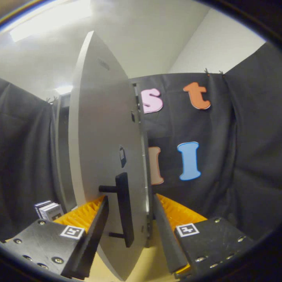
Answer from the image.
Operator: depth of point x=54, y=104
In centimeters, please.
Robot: Approximately 108.7 cm
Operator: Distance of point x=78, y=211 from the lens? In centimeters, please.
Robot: Approximately 9.4 cm
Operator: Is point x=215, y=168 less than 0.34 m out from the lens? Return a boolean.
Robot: False
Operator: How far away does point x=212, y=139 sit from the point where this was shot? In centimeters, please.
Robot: Approximately 81.1 cm
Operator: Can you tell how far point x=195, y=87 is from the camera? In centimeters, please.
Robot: Approximately 85.6 cm
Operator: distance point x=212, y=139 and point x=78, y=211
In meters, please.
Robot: Approximately 0.916 m
